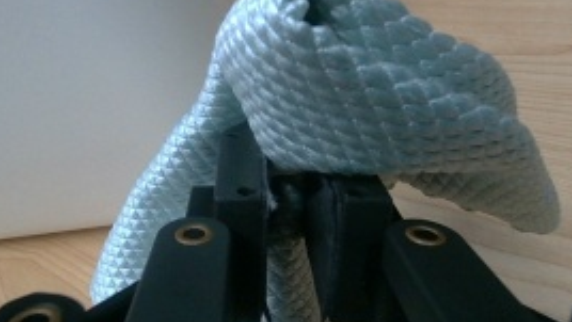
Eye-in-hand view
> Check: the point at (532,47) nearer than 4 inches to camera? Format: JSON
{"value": false}
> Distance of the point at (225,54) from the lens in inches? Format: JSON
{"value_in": 3.3}
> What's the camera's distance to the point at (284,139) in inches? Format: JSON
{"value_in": 3.5}
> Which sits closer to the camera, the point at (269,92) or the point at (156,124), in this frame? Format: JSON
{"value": "point at (269,92)"}
